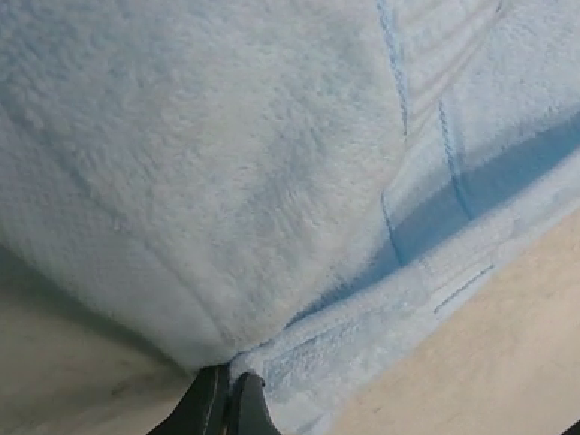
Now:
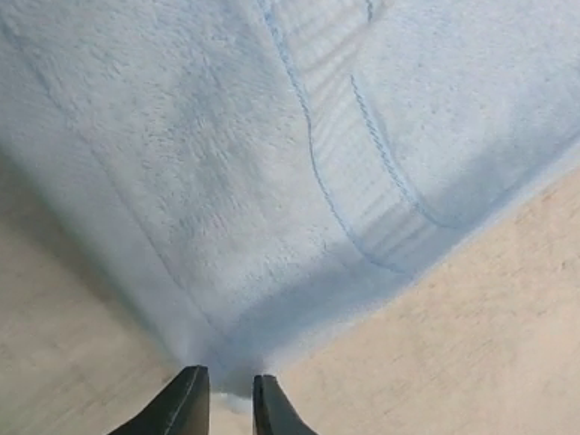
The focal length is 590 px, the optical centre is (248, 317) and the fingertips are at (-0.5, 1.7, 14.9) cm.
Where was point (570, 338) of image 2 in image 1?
[570, 321]
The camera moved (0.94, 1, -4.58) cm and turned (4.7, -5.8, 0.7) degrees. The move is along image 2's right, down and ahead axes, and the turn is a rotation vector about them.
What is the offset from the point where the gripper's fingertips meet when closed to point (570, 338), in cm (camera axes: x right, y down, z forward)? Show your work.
Match in image 1: (570, 321)
Lens distortion: small
Corrected for the turn = (570, 321) rotated by (-4.7, 5.8, -0.7) degrees = (654, 367)
Parallax in x = 654 - 570 = 84 px
Pixels from centre = 654 - 248 = 406 px
Depth = (focal length * move right - pixels from centre * move ahead) / parallax = (590 * 0.94 - 406 * (-4.58)) / 84 = (554.6 - (-1859.48)) / 84 = 2414.08 / 84 = 28.7 cm
Right of the camera: about 15.8 cm
Down from the camera: about 1.0 cm
From the fingertips = (right, down, depth) - fingertips = (15.8, 1.0, 28.7) - (-0.5, 1.7, 14.9) = (16.3, -0.7, 13.8) cm
Is that point where the fingertips would close? no
